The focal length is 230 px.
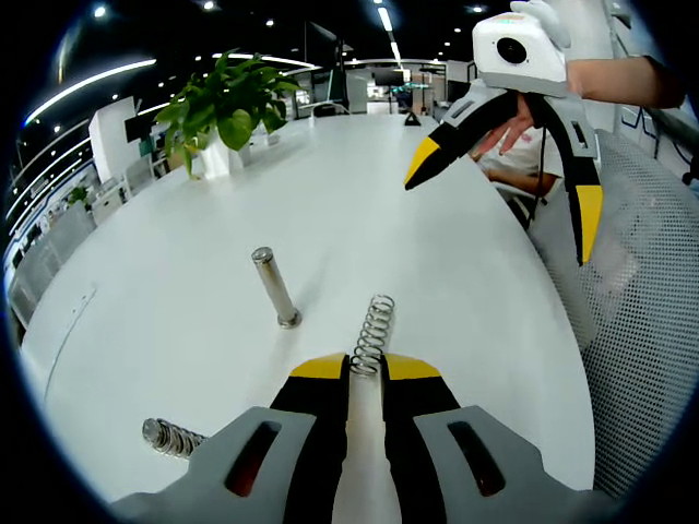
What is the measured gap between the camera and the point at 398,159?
431 mm

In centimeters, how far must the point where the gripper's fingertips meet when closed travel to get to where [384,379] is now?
3.2

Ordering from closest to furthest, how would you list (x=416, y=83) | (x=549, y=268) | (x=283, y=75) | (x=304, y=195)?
(x=549, y=268), (x=304, y=195), (x=283, y=75), (x=416, y=83)

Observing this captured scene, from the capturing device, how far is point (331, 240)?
0.734ft

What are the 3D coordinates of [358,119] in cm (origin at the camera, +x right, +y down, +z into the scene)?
(0.2, -74.7, 111.6)

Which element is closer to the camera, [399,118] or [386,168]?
[386,168]

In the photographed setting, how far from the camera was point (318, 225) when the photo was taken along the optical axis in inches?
9.77

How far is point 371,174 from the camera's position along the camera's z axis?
0.367 meters

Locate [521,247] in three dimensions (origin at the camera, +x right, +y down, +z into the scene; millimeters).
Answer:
(168, -8, 195)

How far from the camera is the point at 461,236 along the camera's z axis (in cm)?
21.5

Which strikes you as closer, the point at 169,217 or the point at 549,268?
the point at 549,268

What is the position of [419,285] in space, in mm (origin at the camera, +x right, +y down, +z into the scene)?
(47, 23, 170)

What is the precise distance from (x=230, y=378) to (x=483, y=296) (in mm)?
186

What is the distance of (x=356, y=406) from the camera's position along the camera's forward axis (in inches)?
4.07

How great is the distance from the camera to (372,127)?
83.6 cm

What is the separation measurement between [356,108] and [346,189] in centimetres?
582.9

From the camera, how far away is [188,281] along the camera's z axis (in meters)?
0.188

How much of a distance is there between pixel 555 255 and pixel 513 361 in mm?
130

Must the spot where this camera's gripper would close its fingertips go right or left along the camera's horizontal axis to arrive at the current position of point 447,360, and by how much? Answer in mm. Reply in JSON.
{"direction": "right", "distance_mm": 49}

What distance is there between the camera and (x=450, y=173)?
0.365 metres

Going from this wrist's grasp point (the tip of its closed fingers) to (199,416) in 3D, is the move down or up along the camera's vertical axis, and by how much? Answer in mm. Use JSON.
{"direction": "down", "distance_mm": 41}

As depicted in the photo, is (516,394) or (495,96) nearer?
(516,394)

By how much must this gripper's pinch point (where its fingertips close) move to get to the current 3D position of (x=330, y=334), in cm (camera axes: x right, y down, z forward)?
(-2.2, -0.8, 2.6)

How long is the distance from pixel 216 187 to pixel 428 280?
46.2cm

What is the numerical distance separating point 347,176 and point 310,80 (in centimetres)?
593.7

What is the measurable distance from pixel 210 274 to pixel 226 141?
0.332 meters

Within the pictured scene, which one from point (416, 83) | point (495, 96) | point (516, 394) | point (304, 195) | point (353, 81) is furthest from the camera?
point (353, 81)
